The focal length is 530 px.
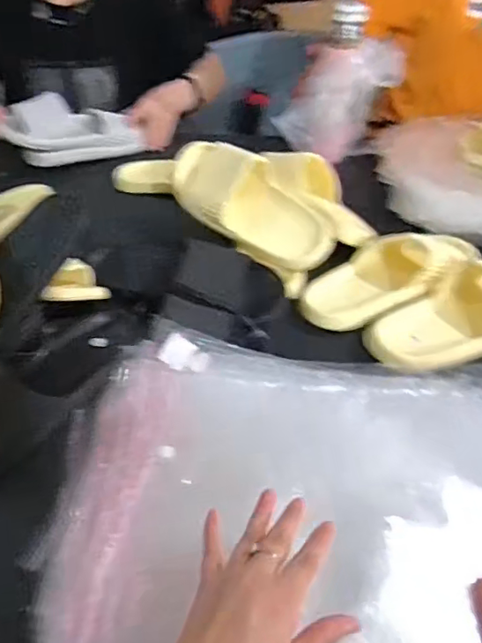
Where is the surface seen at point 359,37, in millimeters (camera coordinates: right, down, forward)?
(174, -437, 912)

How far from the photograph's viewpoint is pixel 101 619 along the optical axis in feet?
1.27

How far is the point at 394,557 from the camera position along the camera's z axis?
0.48 m

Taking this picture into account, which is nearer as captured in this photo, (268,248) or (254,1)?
(268,248)

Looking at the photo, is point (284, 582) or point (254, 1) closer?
point (284, 582)

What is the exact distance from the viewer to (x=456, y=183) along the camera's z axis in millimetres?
853

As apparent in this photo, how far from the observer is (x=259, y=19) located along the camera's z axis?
8.088 feet

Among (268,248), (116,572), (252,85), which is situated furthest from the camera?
(252,85)

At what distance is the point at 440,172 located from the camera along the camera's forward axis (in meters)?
0.86

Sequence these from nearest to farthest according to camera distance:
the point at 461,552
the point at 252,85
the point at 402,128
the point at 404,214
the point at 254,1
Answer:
the point at 461,552 < the point at 404,214 < the point at 402,128 < the point at 252,85 < the point at 254,1

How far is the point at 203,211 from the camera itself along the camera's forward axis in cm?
75.7

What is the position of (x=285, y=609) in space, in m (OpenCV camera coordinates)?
(0.029, 0.191, 0.340)

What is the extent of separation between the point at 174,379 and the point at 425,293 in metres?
0.34

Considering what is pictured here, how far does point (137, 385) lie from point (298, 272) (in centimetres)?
30.5

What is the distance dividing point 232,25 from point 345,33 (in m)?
1.83

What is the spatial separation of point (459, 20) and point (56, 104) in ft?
2.43

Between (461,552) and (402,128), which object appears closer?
(461,552)

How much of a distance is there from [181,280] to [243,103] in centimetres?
105.4

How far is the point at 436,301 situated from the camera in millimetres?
709

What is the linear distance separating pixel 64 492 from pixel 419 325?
46.5cm

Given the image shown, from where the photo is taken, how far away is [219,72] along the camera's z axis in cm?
124.9

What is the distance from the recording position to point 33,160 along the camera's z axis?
3.144ft

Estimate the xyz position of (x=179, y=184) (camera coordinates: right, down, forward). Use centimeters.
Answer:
(-9.5, -19.5, 78.6)
